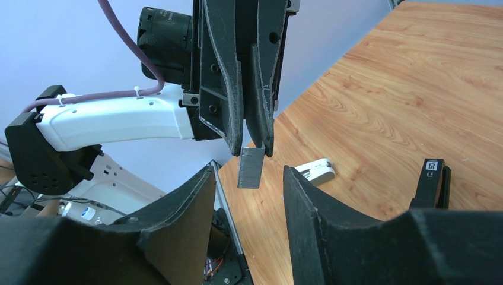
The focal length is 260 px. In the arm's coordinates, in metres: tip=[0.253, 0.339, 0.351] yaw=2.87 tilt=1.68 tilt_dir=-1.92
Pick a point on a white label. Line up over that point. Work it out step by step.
White label: pixel (432, 164)
Going straight down, the gripper lands: below the picture
Offset right in the picture ≈ 0.119 m
Offset up in the picture ≈ 0.151 m
Picture right, in the arm's axes = (cos(yaw), sin(yaw)) = (cos(2.87), sin(2.87)) = (-0.963, 0.268)
Picture up, in the arm's axes = (-sin(yaw), cos(yaw)) = (-0.268, -0.963)
Move = offset right × picture right + offset up × picture up = 0.119 × (-0.963, 0.268) + 0.151 × (-0.268, -0.963) = (-0.155, -0.114) m
Goal = tip + move = (0.253, 0.339) + (-0.155, -0.114) = (0.098, 0.225) m
Length of the move = √((-0.155)² + (-0.114)²) = 0.192 m
Lined up before the move (within 0.02 m)? 0.192 ≥ 0.02, so no
